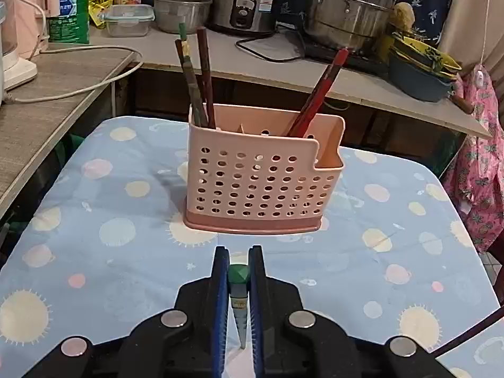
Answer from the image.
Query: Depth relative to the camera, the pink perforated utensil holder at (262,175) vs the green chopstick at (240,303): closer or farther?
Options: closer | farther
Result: farther
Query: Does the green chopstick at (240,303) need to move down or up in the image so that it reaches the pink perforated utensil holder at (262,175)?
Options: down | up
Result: up
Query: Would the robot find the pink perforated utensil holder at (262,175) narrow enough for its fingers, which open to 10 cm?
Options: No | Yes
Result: No
